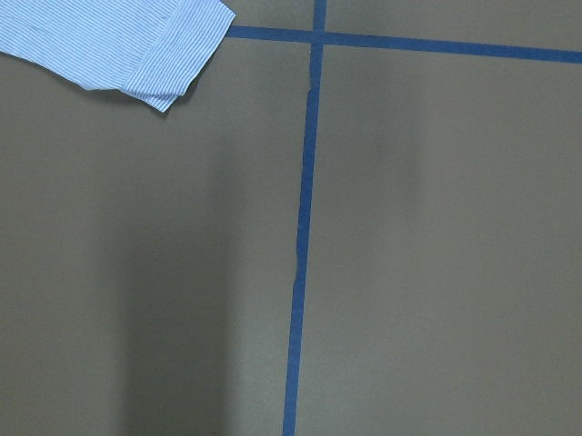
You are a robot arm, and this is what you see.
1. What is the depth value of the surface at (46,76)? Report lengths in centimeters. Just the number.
34.7
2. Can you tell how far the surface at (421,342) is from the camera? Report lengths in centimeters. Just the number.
35.1
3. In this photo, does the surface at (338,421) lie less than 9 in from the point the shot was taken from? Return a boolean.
False
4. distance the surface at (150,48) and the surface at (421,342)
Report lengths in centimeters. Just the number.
33.1
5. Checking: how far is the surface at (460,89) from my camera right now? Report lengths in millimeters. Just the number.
350
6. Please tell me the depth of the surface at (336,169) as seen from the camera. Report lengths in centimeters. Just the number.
34.9
